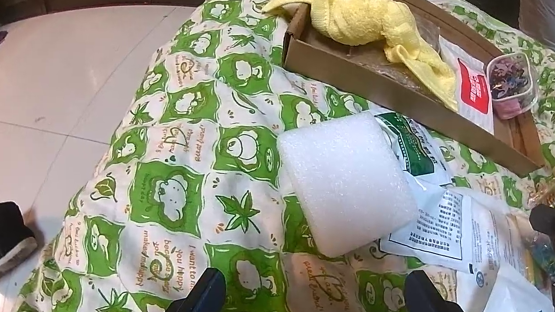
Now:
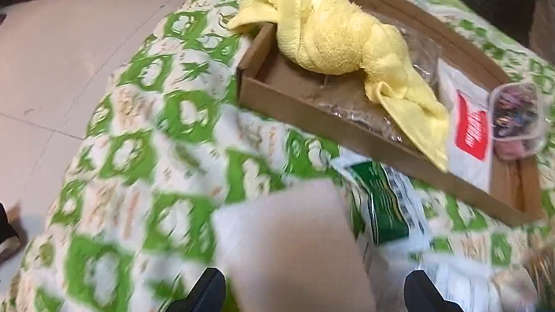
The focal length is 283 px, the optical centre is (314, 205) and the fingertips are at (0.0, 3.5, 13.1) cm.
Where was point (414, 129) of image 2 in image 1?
[428, 81]
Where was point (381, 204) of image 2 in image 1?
[409, 142]
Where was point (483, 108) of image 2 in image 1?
[481, 73]
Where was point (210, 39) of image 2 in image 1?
[249, 19]
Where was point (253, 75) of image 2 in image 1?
[298, 39]
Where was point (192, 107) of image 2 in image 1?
[246, 65]
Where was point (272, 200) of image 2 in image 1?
[326, 125]
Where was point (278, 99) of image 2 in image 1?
[321, 58]
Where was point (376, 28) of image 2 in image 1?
[391, 4]
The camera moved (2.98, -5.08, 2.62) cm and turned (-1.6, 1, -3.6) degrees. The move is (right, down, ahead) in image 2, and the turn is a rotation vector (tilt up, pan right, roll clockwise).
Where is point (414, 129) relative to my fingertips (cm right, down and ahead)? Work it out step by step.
Match in image 1: (428, 81)
Lens distortion: too large to triangulate
Depth ≈ 17.2 cm
Right of the camera ≈ 6.5 cm
Down from the camera ≈ -4.9 cm
Offset = (right, down, depth) − fingertips = (6.5, -4.9, 17.2) − (0.0, 3.5, 13.1) = (6.5, -8.4, 4.1) cm
Between the fingers? no
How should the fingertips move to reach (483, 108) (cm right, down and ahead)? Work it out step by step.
Match in image 1: (481, 73)
Lens distortion: too large to triangulate
Depth ≈ 22.8 cm
Right of the camera ≈ 16.5 cm
Down from the camera ≈ -9.5 cm
Offset = (right, down, depth) − fingertips = (16.5, -9.5, 22.8) − (0.0, 3.5, 13.1) = (16.5, -13.0, 9.7) cm
Between the fingers? no
